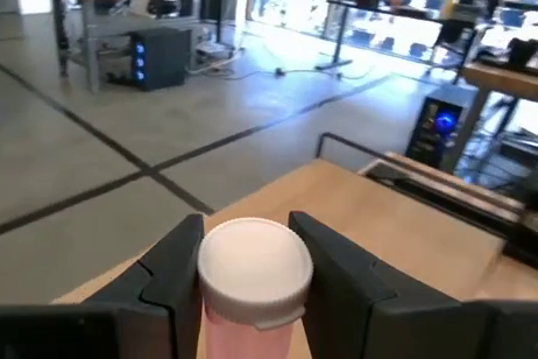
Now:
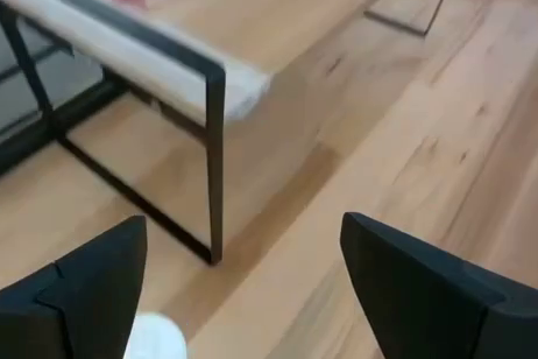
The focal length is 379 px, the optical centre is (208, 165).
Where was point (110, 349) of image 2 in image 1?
on the gripper
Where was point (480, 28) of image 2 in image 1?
hidden
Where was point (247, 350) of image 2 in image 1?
out of view
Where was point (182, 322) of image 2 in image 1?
out of view
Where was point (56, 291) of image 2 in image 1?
on the gripper
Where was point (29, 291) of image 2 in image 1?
on the gripper
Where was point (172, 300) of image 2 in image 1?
out of view
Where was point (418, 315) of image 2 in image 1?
on the gripper
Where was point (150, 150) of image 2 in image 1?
out of view
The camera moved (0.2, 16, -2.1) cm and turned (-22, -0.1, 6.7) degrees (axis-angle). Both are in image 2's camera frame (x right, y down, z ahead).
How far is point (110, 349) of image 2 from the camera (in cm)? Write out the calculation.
In image 1: it moves with the camera, so can't triangulate
Estimated depth ≈ 7.8 cm
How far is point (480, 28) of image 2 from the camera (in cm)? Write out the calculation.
In image 1: hidden, so can't triangulate
Estimated depth ≈ 47.7 cm
